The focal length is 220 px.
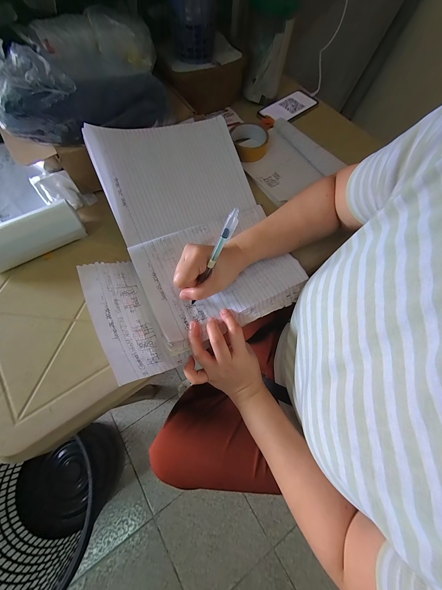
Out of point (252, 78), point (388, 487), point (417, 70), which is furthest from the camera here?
point (417, 70)

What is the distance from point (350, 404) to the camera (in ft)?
0.66

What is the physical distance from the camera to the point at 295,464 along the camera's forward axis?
287 millimetres

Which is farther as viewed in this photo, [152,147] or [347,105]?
[347,105]

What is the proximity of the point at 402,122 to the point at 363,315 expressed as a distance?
62.53 inches

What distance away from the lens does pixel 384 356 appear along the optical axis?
0.616 feet

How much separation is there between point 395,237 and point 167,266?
29.0cm

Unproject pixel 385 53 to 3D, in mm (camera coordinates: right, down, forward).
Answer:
(629, -922, 832)

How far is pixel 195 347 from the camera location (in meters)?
0.30

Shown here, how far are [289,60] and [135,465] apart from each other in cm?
175.4

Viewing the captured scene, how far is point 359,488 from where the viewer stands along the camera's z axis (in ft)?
0.59

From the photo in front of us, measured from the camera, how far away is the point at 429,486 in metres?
0.14

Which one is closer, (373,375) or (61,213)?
(373,375)

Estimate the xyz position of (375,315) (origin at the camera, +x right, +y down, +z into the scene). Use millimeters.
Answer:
(141, 19, 199)

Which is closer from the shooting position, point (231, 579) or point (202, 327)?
point (202, 327)

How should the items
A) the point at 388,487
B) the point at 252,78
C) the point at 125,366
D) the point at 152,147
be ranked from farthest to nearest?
the point at 252,78 → the point at 152,147 → the point at 125,366 → the point at 388,487

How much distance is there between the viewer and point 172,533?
0.74 meters

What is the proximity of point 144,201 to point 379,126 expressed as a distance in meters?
1.49

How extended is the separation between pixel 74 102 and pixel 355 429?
53.9 centimetres

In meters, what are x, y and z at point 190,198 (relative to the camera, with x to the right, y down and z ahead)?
(-0.055, -0.175, 0.393)

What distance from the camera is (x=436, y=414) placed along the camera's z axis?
0.487ft

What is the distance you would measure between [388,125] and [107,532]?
7.167 ft

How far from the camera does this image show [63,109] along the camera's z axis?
32.1cm
